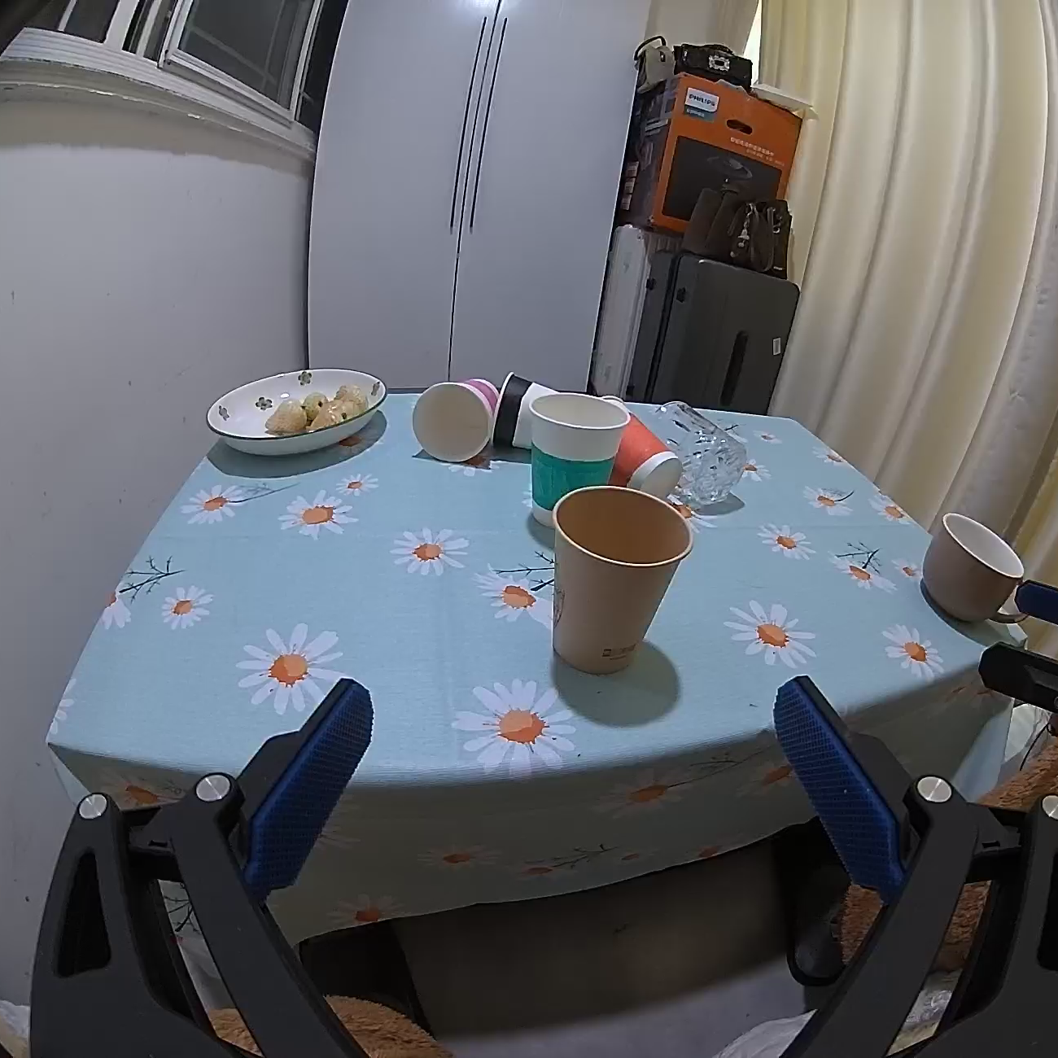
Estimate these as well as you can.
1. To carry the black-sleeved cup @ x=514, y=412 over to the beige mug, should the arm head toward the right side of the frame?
yes
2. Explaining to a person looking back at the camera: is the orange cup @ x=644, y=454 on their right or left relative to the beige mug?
right
